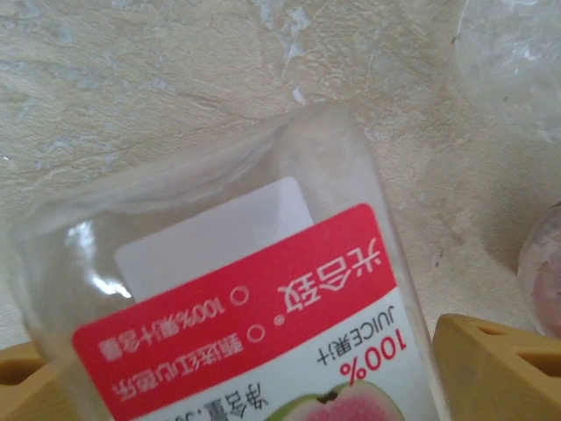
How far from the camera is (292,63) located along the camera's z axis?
94mm

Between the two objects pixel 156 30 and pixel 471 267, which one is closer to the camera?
pixel 156 30

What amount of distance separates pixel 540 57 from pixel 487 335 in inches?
3.67

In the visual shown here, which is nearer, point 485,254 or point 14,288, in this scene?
point 14,288

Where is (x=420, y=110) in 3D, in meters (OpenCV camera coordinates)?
(0.044, -0.030, 0.104)

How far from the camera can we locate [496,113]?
0.360 ft

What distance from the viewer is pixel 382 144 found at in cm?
10.3

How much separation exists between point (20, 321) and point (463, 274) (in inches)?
5.26

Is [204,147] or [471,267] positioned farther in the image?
[471,267]

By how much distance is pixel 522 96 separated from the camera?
0.364 ft

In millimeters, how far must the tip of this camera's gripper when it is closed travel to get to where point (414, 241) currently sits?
52

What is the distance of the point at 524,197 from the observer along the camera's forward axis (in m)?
0.117

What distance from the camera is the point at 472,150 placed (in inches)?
4.33

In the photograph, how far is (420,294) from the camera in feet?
0.371

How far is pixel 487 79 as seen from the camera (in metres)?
0.107

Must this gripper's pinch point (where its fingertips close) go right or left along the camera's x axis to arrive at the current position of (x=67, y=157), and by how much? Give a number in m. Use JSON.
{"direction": "left", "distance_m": 0.054}

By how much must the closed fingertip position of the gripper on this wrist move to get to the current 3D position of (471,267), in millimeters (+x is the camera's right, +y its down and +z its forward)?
(66, -14, 22)

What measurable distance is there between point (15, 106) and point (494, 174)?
14.0 centimetres

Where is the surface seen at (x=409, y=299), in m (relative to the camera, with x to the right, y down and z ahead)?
(0.043, 0.030, 0.110)

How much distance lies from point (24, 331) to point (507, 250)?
0.496ft

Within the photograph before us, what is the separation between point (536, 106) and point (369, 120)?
0.198ft

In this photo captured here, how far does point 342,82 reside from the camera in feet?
0.322

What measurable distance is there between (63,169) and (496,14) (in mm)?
134

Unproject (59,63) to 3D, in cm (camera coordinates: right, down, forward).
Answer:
(-5.3, -3.5, 8.3)

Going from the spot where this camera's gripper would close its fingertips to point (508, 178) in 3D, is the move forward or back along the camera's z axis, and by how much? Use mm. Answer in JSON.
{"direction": "forward", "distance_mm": 21}
